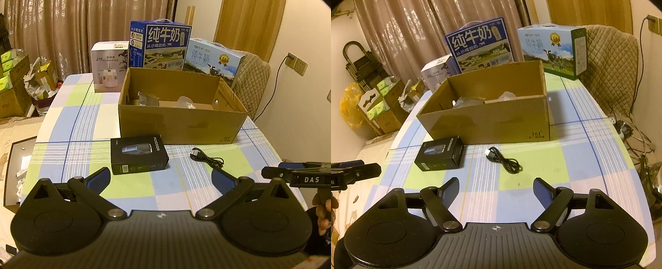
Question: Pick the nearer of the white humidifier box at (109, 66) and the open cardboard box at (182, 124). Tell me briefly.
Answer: The open cardboard box is the nearer one.

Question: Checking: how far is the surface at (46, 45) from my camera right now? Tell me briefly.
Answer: Approximately 1.037 metres.

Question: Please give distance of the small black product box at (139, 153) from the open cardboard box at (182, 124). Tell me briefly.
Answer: approx 0.122 metres

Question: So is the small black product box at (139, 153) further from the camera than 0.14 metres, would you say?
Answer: yep

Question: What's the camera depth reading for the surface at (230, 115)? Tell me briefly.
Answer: I'd estimate 0.361 metres.

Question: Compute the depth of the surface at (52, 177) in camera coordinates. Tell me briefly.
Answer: Estimated at 0.293 metres.

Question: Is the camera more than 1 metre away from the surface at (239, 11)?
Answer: nope

